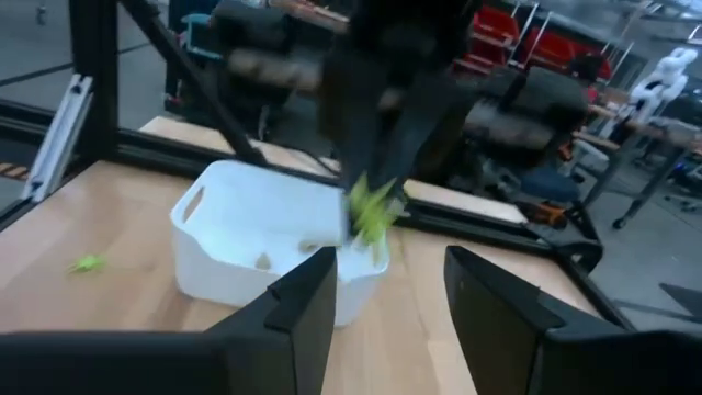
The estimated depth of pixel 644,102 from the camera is 271 cm.
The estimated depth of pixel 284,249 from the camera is 42 cm.
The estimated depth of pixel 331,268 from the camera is 9 cm.
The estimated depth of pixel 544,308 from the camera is 7 cm.
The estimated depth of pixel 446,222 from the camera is 58 cm.
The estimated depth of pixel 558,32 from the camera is 359 cm.
